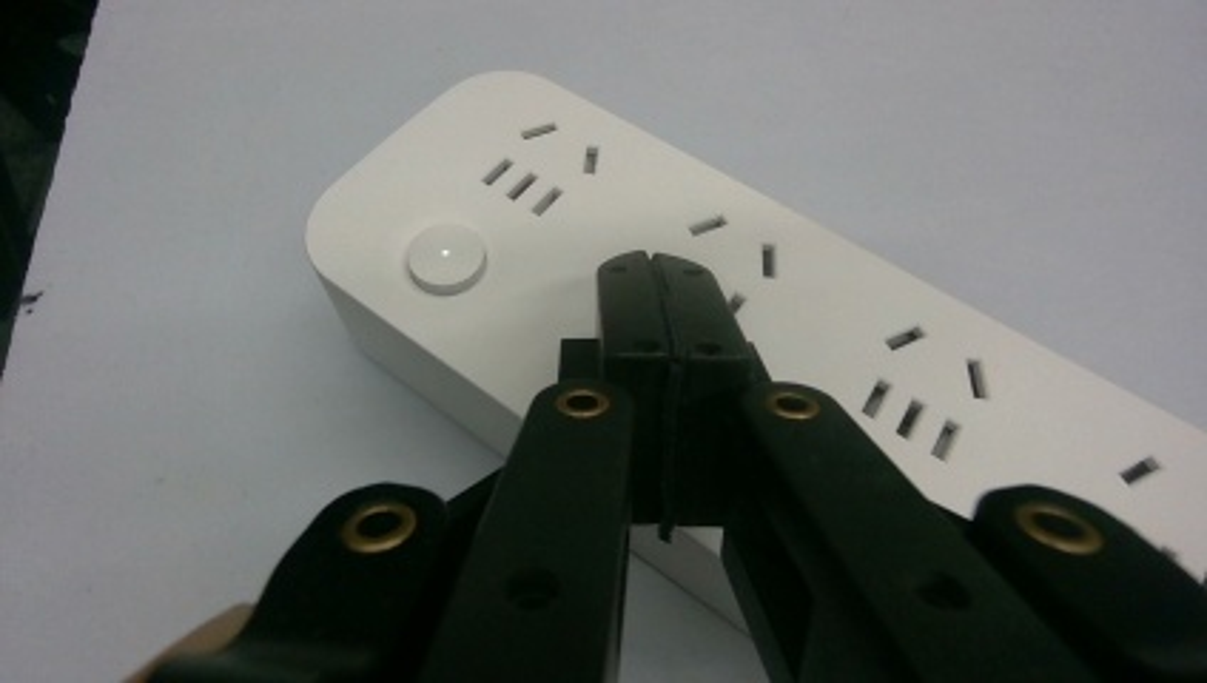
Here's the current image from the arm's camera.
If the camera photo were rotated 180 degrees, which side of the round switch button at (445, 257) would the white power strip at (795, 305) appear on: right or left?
left
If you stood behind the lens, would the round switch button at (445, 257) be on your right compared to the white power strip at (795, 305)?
no
